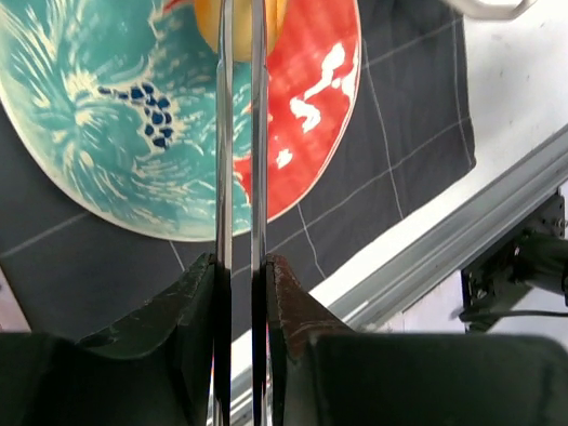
Operator: Roughly how far is pixel column 180, row 189 from pixel column 494, row 196 in the actual scene?
Robot: 36.9 centimetres
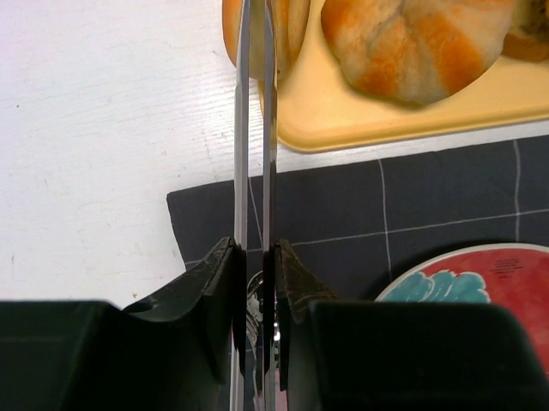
Operator: Roughly how far is pixel column 225, row 176 from pixel column 108, row 213 in the actual scene?
Robot: 10.7 centimetres
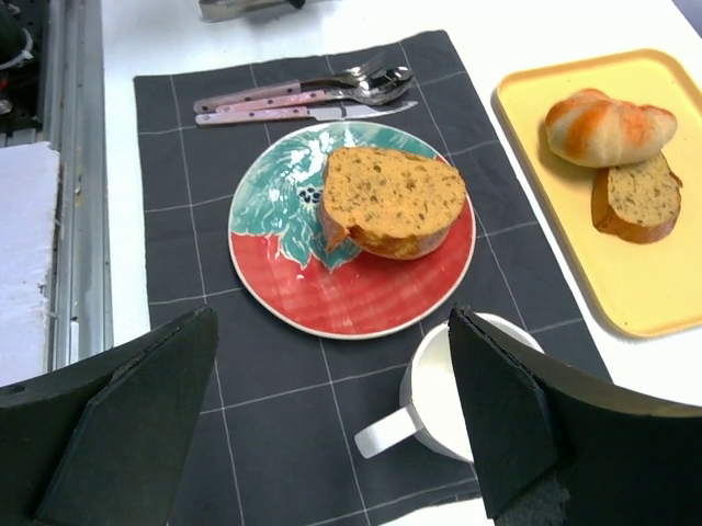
Operator: Roughly how far is pixel column 21, row 366 from pixel column 504, row 179 in the actual scene?
Robot: 46.2 centimetres
